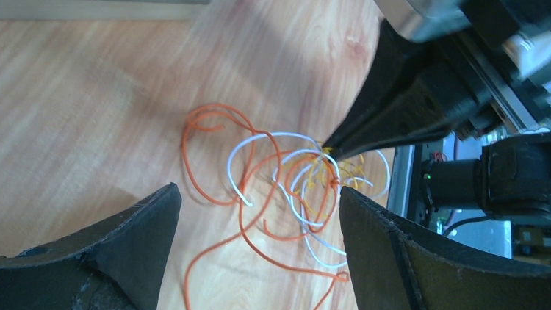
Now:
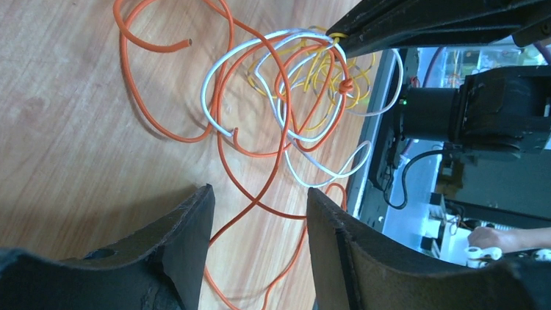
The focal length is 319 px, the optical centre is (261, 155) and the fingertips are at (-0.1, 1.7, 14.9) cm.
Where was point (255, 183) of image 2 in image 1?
[280, 259]
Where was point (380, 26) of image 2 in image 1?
[350, 142]
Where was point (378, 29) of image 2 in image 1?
[349, 145]
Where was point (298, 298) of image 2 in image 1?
out of view
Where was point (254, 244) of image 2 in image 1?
out of view
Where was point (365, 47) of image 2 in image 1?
[345, 155]
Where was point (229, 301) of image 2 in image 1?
out of view
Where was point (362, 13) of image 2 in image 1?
[338, 135]
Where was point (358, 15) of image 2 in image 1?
[336, 136]
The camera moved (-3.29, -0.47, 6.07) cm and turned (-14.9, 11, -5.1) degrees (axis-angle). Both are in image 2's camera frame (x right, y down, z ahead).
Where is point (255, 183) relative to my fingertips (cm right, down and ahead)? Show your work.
Same point in image 1: (280, 259)
Lens distortion: small
Without the rotation = (280, 259) rotated by (14.9, -11, 5.1) degrees = (213, 172)
Disparity in x = 213 - 255 = -42 px
Pixels from centre = 213 - 261 = -48 px
Depth = (focal length * move right - pixels from centre * move ahead) / disparity = (319 * (-3.29) - (-48) * 6.07) / (-42) = (-1049.51 - (-291.36)) / (-42) = -758.15 / (-42) = 18.1 cm
Right of the camera = (x - centre x) * depth / focal length = (255 - 261) * 18.1 / 319 = -0.3 cm
Down from the camera = (y - centre y) * depth / focal length = (183 - 155) * 18.1 / 319 = 1.6 cm
Offset = (right, down, depth) - fingertips = (-0.3, 1.6, 18.1) - (-0.1, 1.7, 14.9) = (-0.2, -0.1, 3.2) cm
Is that point where the fingertips would close? no
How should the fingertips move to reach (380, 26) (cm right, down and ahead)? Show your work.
Same point in image 1: (350, 142)
Lens distortion: small
Without the rotation = (350, 142) rotated by (14.9, -11, 5.1) degrees = (293, 63)
Disparity in x = 293 - 380 = -87 px
Pixels from centre = 293 - 261 = 32 px
Depth = (focal length * move right - pixels from centre * move ahead) / disparity = (319 * (-3.29) - 32 * 6.07) / (-87) = (-1049.51 - 194.24) / (-87) = -1243.75 / (-87) = 14.3 cm
Right of the camera = (x - centre x) * depth / focal length = (380 - 261) * 14.3 / 319 = 5.3 cm
Down from the camera = (y - centre y) * depth / focal length = (26 - 155) * 14.3 / 319 = -5.8 cm
Offset = (right, down, depth) - fingertips = (5.3, -5.8, 14.3) - (-0.1, 1.7, 14.9) = (5.4, -7.5, -0.6) cm
Is that point where the fingertips would close? no
